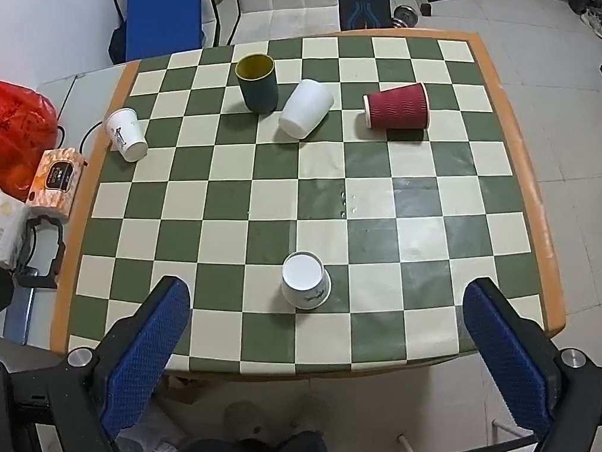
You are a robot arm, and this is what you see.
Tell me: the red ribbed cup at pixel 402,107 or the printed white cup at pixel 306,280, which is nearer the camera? printed white cup
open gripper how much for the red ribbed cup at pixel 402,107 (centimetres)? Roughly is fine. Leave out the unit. 7
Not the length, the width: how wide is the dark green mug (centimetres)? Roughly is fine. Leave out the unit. 7
